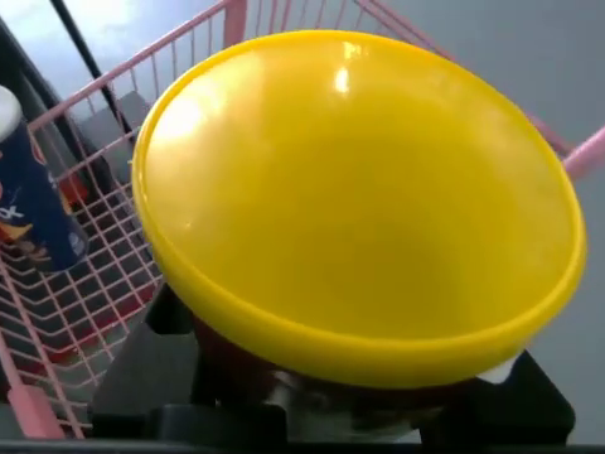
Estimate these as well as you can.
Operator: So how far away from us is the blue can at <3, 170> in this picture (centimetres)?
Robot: 30.3 cm
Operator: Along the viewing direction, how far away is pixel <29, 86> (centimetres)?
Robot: 70.2 cm
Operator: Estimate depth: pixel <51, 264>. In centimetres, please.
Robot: 41.9 cm
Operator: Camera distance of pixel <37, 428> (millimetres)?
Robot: 278 mm
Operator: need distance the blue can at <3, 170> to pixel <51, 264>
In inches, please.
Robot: 5.8 in
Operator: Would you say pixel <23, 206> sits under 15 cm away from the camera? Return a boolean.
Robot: false
